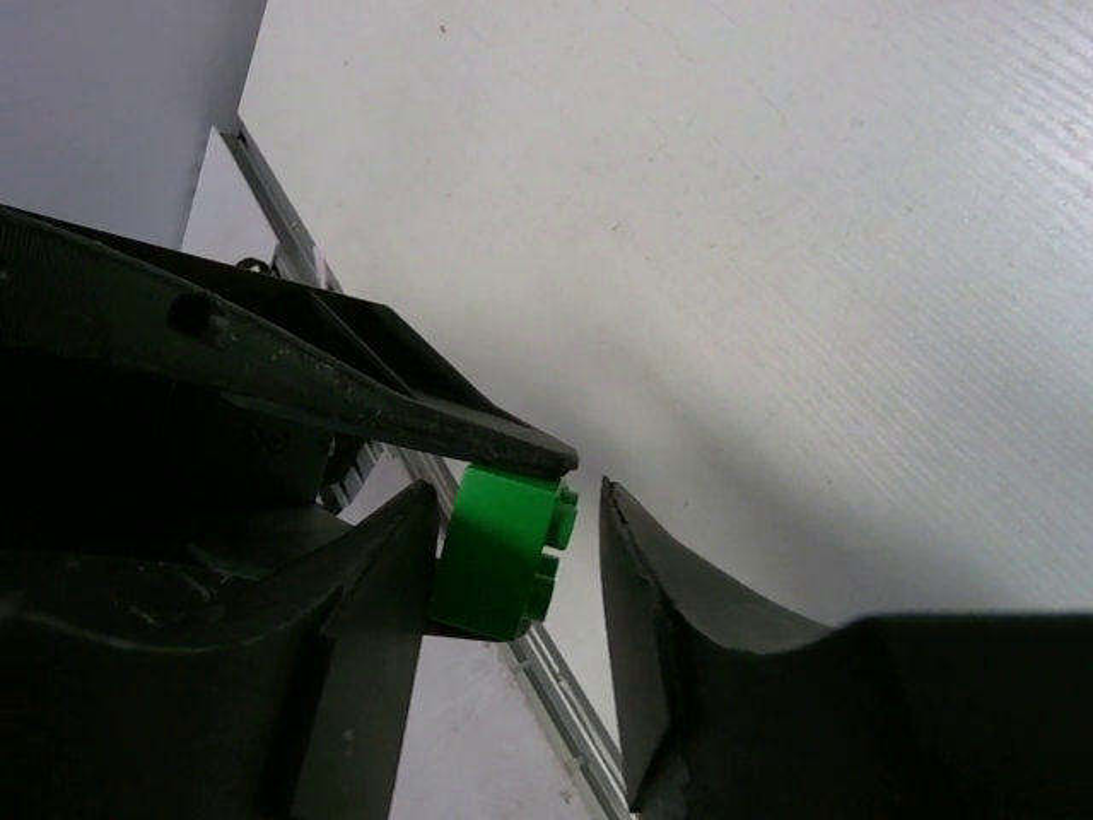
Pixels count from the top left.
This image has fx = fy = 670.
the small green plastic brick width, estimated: 0.9in
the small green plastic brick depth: 5.2in
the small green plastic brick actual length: 1.3in
